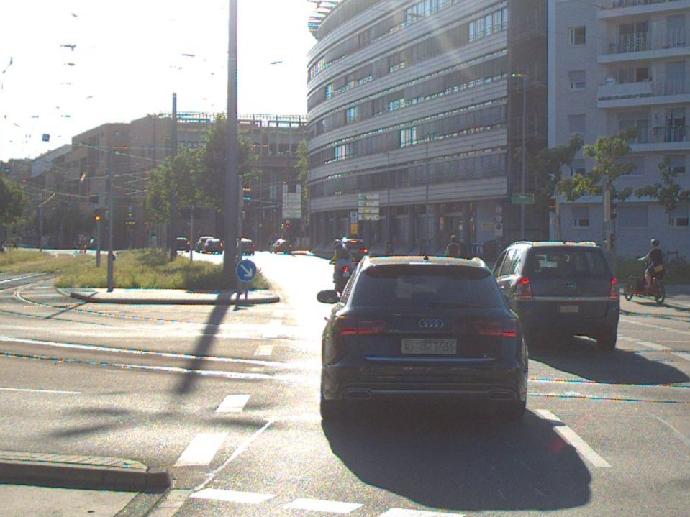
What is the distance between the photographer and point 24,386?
14242mm

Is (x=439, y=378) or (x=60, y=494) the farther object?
(x=439, y=378)

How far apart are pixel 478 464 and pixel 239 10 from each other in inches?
1355

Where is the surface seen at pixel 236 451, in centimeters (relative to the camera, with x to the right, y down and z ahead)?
(-83, 142, 917)

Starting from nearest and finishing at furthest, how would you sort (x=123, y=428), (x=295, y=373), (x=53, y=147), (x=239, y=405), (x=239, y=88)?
(x=123, y=428), (x=239, y=405), (x=295, y=373), (x=239, y=88), (x=53, y=147)

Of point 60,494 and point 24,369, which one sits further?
point 24,369

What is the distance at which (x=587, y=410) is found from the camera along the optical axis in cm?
1132

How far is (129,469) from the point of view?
7.86 metres

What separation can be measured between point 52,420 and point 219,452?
2810mm

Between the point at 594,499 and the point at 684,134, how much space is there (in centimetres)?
6547

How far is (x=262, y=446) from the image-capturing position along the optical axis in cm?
938

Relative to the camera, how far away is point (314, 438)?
978 cm

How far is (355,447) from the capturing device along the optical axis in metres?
9.27

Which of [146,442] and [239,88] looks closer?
[146,442]

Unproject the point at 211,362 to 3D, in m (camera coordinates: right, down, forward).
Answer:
(-1.86, 1.41, 16.85)

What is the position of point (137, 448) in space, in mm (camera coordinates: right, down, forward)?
(-1624, 1425, 9474)

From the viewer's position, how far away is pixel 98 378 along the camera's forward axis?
1503cm

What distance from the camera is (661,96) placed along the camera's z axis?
70.6 metres

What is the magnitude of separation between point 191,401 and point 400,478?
494cm

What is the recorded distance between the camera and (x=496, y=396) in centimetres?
931

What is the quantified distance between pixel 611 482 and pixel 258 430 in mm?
3481

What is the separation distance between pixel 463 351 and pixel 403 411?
2.33 feet

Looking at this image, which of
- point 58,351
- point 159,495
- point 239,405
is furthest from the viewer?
point 58,351
